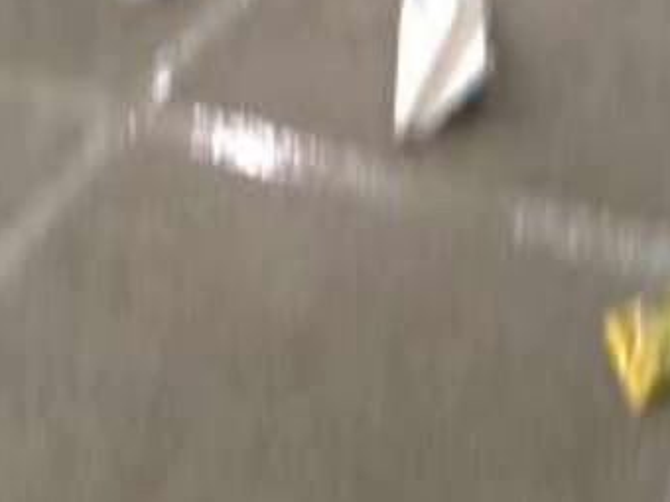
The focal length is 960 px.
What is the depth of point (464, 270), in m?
0.778
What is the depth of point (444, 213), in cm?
82.7
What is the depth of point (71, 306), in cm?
84.3
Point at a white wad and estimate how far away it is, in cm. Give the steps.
Location: (442, 65)
Edges: (398, 30), (487, 36)
Apparent size = sqrt((487 - 398)**2 + (36 - 30)**2) = 89 px
Physical size ~ 9.0 cm
Distance from the camera = focal length * physical size / apparent size = 960 * 9.0 / 89 = 97.1 cm
